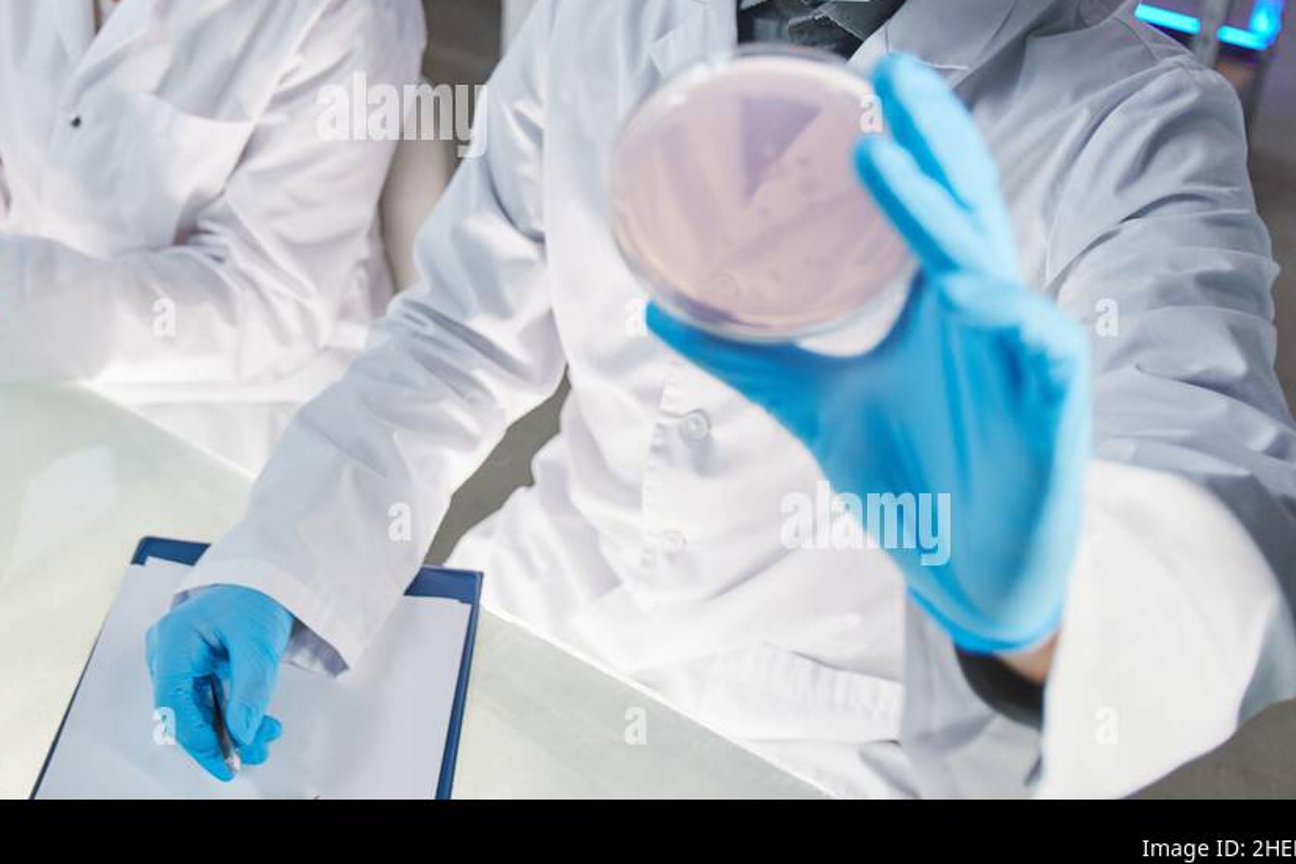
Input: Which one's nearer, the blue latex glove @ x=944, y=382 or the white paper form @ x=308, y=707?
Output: blue latex glove
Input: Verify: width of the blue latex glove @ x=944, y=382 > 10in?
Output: no
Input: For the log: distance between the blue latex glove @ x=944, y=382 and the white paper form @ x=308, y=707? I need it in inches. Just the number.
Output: 14.2
